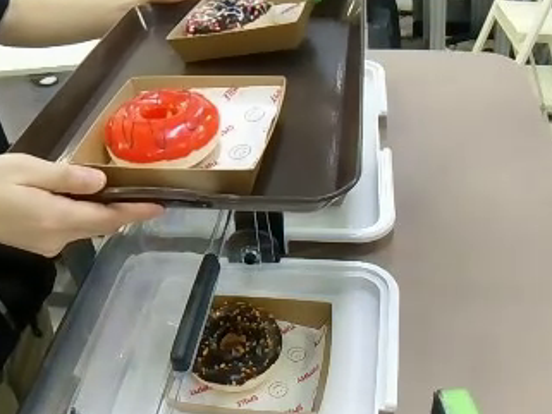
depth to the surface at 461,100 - 96.1 centimeters
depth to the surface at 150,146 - 44.8 centimeters
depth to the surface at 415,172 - 81.8 centimeters
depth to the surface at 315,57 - 60.9 centimeters
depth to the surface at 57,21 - 71.9 centimeters
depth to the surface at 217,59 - 63.2 centimeters
